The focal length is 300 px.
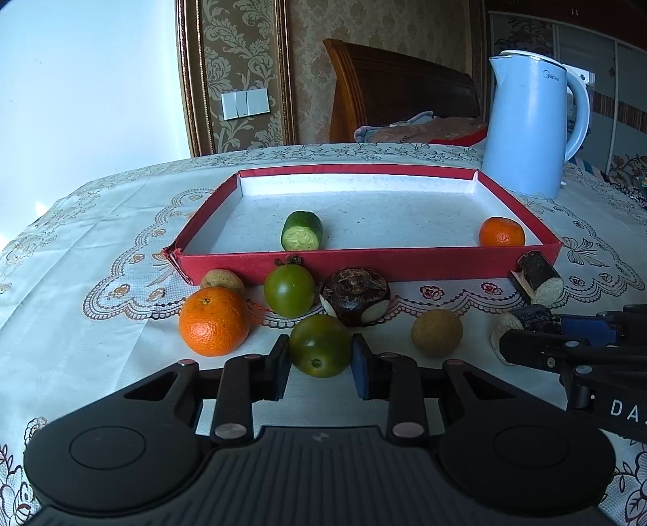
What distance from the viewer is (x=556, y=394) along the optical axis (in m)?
0.13

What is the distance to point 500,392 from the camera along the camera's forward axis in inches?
2.81

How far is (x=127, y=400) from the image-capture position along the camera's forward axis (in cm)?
6.3

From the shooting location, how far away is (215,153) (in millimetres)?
880

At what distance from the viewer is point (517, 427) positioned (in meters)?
0.05

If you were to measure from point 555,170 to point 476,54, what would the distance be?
2714 millimetres

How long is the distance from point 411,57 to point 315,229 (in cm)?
173.4

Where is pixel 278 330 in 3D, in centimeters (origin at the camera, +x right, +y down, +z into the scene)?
(-2.6, 3.9, 19.0)

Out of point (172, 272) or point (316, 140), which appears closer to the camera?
point (172, 272)

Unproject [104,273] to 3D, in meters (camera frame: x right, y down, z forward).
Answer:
(-0.218, 0.004, 0.249)

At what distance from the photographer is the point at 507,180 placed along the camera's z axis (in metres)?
0.40

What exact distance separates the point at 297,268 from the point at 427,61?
199.0 centimetres

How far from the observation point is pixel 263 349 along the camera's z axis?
178 millimetres

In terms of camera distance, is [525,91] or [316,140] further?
[316,140]

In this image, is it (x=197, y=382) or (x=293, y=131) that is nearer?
(x=197, y=382)

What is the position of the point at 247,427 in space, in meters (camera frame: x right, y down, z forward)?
(-0.017, 0.036, 0.061)

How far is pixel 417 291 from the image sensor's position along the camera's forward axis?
21.3 centimetres

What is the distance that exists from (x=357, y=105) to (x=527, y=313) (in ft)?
3.92

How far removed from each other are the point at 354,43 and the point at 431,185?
4.022 ft

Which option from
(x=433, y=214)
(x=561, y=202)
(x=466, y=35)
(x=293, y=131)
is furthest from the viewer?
(x=466, y=35)

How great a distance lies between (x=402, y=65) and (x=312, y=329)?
1690mm

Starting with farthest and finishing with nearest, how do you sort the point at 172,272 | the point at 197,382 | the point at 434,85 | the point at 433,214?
the point at 434,85
the point at 433,214
the point at 172,272
the point at 197,382

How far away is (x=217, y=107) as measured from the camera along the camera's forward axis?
0.81 m
